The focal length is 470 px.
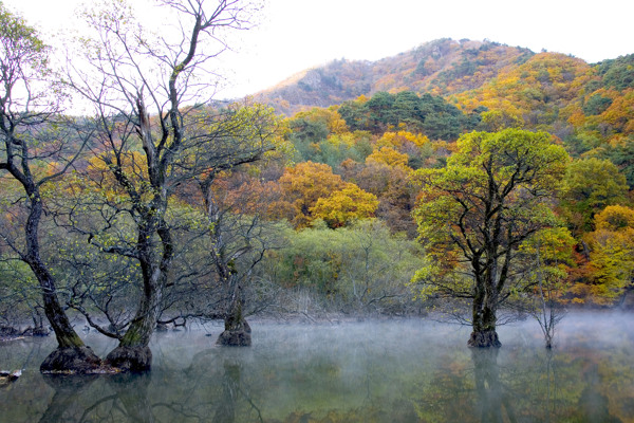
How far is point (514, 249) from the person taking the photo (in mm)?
18203

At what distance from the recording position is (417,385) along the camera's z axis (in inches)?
387

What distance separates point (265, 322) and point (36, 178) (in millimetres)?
15885

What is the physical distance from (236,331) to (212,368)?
418 cm

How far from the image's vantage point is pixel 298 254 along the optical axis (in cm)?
2995

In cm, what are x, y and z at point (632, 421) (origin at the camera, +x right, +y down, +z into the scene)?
(481, 320, 711)

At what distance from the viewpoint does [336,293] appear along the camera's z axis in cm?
2905

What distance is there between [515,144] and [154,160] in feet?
33.4

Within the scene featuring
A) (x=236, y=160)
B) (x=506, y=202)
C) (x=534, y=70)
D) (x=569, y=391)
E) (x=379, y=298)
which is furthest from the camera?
(x=534, y=70)

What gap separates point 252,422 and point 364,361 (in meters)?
6.87

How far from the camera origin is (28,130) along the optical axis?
1034cm

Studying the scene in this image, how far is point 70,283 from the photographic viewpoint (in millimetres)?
15180

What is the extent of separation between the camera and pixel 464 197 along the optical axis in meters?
15.4

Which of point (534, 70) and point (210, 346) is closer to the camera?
point (210, 346)

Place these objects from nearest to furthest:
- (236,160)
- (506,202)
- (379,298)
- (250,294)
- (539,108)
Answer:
(236,160) < (506,202) < (250,294) < (379,298) < (539,108)

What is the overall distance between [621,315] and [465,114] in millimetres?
32385

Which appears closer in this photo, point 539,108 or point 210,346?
point 210,346

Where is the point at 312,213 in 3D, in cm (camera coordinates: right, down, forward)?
(-37, 12, 3591)

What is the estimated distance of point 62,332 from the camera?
10.4 meters

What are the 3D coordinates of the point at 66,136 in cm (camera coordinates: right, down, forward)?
(-577, -171, 1072)

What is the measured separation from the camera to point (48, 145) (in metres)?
12.3

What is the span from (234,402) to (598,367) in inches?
392

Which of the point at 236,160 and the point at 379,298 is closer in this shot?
the point at 236,160
